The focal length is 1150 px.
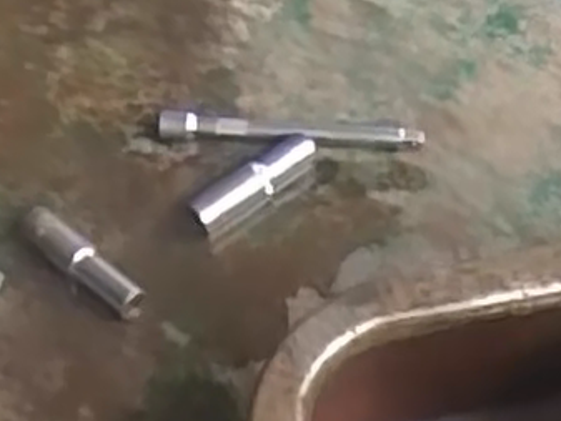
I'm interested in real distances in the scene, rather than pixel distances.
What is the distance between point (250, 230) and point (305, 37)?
146mm

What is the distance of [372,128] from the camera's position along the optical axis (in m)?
0.67

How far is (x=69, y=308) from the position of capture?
0.61 metres

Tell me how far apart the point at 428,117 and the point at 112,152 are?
7.35 inches

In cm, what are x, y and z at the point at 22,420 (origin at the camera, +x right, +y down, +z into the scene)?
(-12.7, 10.3, 56.5)

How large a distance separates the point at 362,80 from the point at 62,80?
7.20 inches

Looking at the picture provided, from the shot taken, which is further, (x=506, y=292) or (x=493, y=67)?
(x=493, y=67)

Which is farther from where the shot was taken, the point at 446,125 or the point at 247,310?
the point at 446,125

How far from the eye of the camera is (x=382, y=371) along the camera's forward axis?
0.53 m

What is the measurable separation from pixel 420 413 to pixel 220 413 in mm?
99

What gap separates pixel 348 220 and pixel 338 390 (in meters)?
0.14

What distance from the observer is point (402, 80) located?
694mm

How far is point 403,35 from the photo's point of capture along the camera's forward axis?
0.71 meters

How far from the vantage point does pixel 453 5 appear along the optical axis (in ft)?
2.37

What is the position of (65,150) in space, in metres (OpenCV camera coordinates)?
(-0.127, -0.035, 0.673)

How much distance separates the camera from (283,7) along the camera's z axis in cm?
72.8

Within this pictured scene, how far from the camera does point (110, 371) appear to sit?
1.915 feet

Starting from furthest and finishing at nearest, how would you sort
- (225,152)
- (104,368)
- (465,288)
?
(225,152)
(104,368)
(465,288)

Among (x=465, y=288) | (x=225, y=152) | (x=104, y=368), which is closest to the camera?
(x=465, y=288)

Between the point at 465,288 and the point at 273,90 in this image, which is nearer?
the point at 465,288

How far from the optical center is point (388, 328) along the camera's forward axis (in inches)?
18.92

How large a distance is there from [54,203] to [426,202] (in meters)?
0.21

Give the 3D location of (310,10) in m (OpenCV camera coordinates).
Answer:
(0.019, -0.126, 0.725)
